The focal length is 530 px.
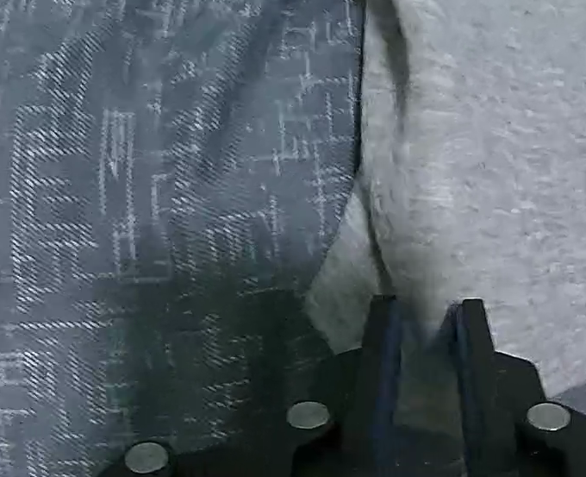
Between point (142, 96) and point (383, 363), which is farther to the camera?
point (142, 96)

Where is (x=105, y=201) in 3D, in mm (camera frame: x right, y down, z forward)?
(-57, -10, 154)

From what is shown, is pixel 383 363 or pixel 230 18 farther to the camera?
pixel 230 18

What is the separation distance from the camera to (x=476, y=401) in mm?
84

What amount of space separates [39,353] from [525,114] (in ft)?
0.60

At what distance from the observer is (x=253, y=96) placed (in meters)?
0.17

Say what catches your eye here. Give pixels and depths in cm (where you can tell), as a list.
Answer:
- grey sweater [579, 13]
- blue bed [35, 99]: 15.4 cm

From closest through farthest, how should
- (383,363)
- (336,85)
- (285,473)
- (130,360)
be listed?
(285,473)
(383,363)
(130,360)
(336,85)

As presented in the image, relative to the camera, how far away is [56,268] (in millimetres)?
148

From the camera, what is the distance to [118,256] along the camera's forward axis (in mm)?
152

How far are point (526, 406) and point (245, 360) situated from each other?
9.0cm

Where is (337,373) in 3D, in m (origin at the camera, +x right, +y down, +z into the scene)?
(0.008, 0.025, 0.097)

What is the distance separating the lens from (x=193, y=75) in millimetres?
161

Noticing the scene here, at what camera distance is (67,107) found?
0.510ft

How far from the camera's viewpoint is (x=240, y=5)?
0.548ft

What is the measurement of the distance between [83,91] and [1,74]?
0.03 meters

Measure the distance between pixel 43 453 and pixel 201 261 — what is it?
0.08 metres

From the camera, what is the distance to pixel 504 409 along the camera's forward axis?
0.08 meters
